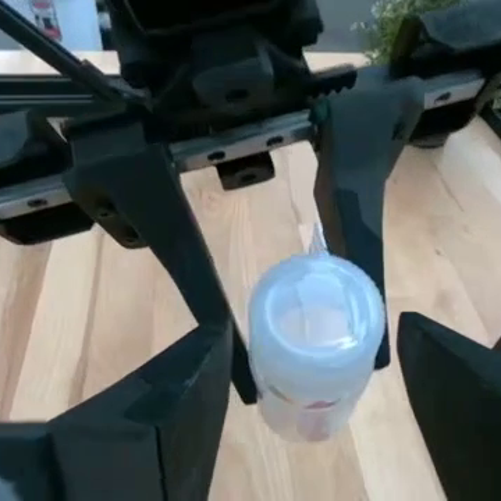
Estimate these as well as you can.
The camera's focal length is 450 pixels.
Determine the physical width of the white bottle seen at column 316, row 301.
A: 2.9 centimetres
B: 1.5 centimetres
C: 0.8 centimetres
A
